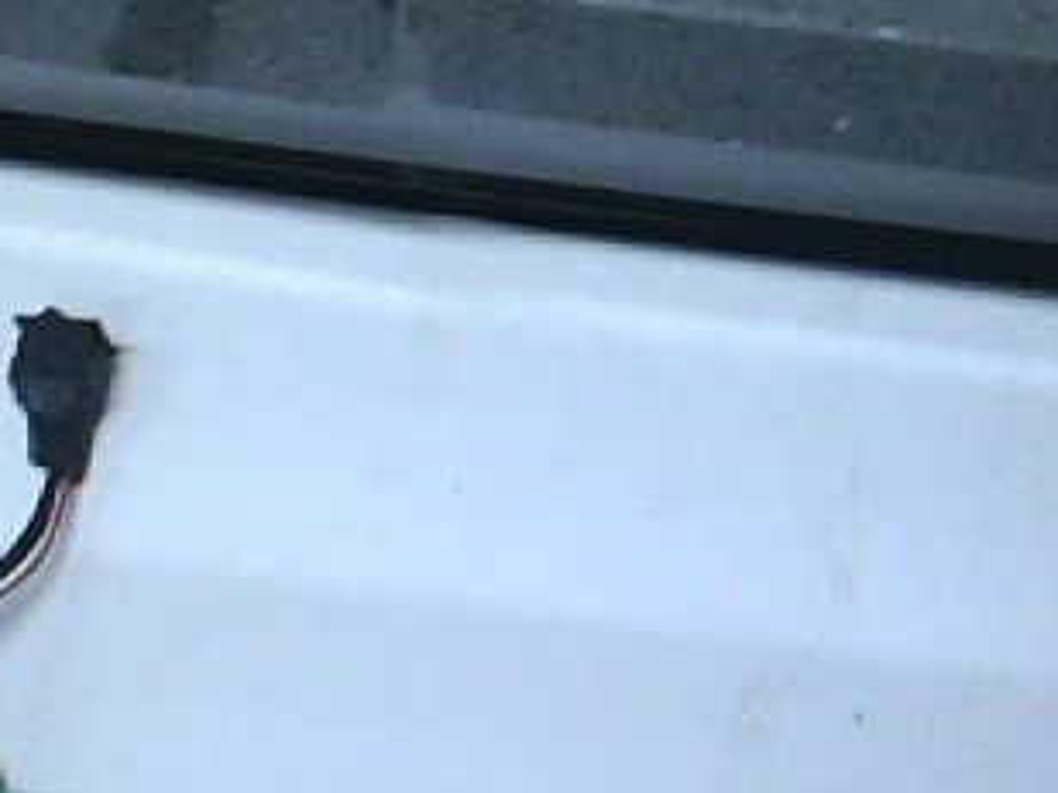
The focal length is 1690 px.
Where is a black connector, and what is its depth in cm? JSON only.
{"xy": [63, 362], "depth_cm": 39.9}
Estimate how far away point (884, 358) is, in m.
0.41
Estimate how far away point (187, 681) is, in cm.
38.4
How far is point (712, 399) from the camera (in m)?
0.41
